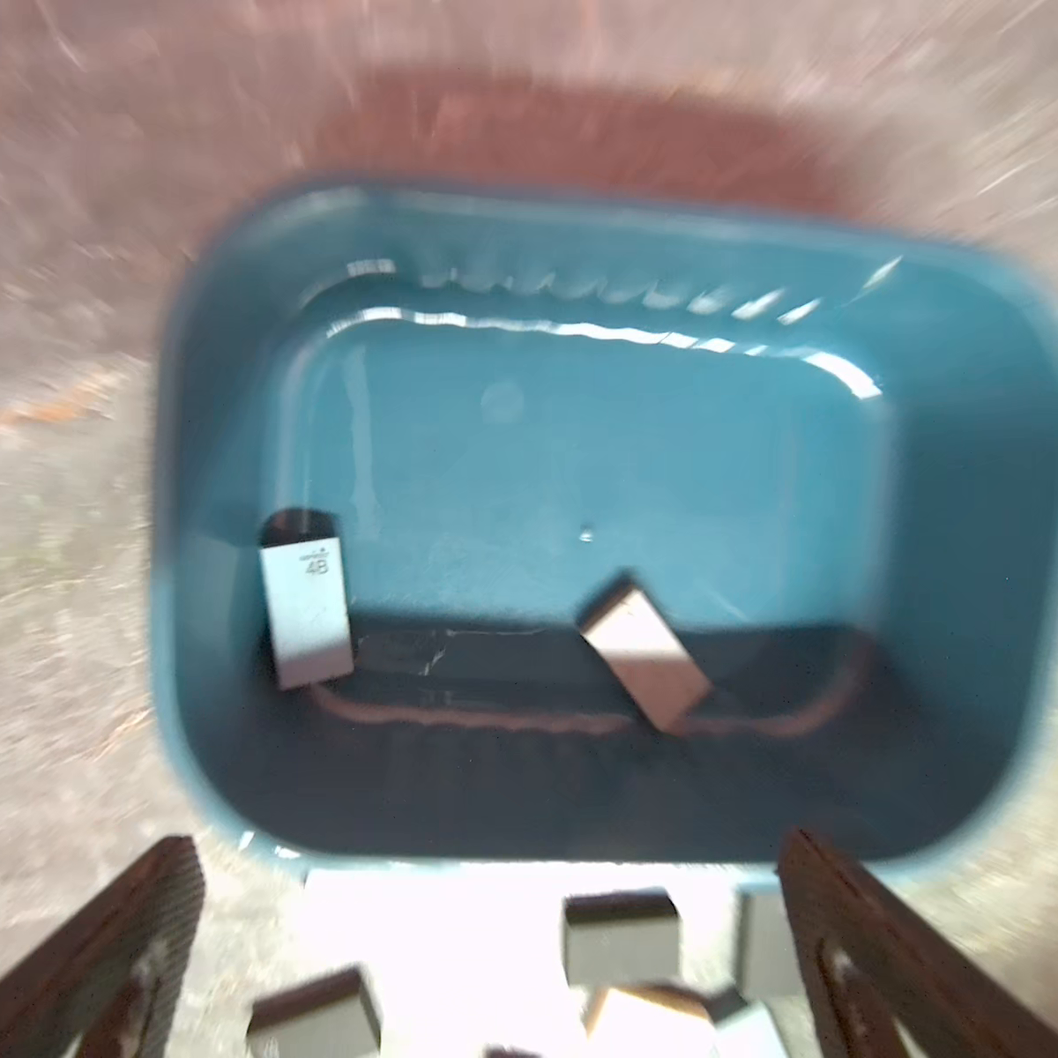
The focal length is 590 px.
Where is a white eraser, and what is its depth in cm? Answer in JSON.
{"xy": [298, 567], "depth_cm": 19.4}
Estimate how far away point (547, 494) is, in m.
0.21
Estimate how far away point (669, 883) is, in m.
0.16
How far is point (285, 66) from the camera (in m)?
0.19
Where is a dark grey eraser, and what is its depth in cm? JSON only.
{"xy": [622, 935], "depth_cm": 22.5}
